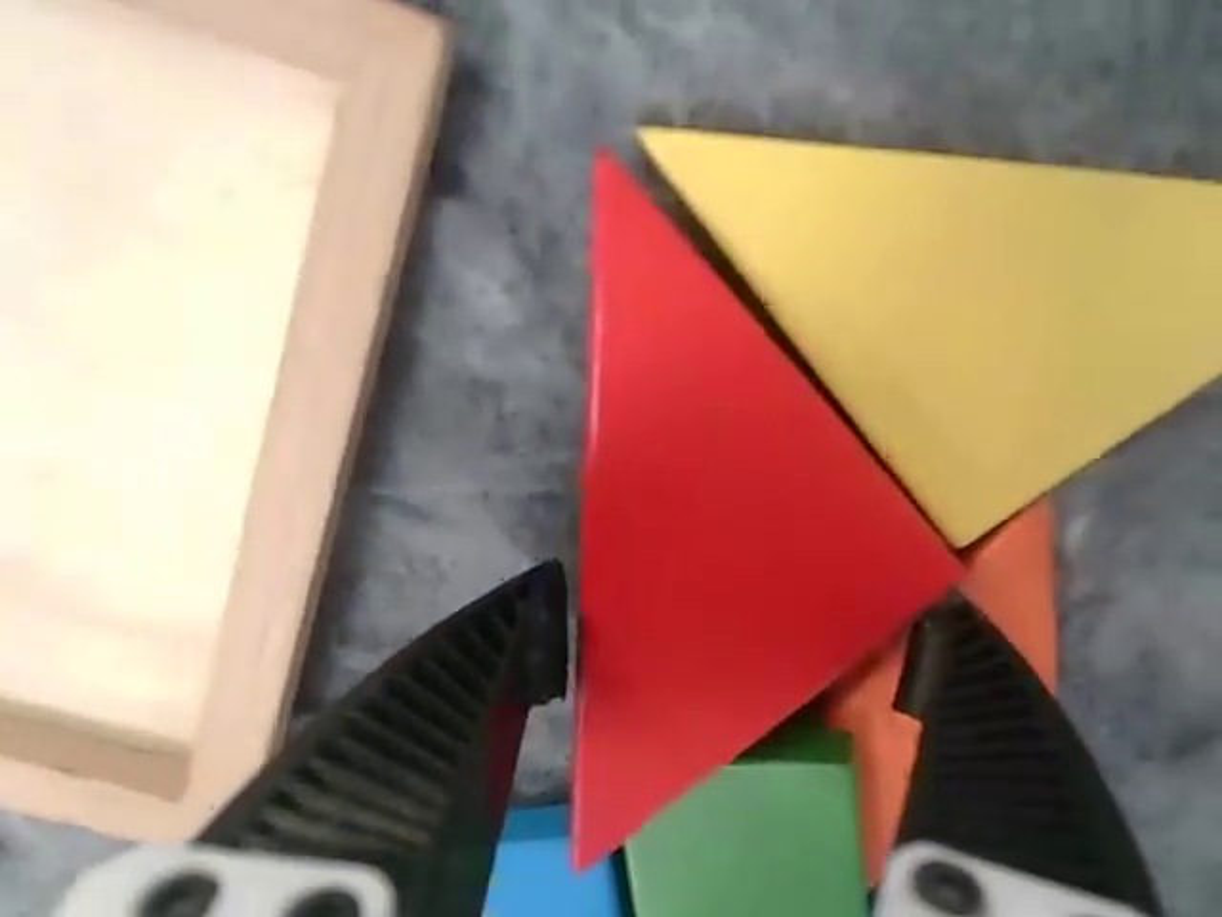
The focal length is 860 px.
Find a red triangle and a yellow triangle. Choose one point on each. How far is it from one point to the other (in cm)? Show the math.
Red triangle: at (757, 554), depth ≈ 10.9 cm
Yellow triangle: at (1003, 316), depth ≈ 10.5 cm
Offset in the image plane ≈ 4.2 cm
Depth offset = 10.9 - 10.5 = 0.4 cm
Total distance = sqrt(offset in the image plane^2 + depth offset^2) = sqrt(4.2^2 + 0.4^2) = 4.2 cm
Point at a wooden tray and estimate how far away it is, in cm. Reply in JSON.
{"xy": [214, 161], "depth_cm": 10.6}
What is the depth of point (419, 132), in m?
0.099
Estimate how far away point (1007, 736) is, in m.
0.094
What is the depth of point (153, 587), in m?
0.125
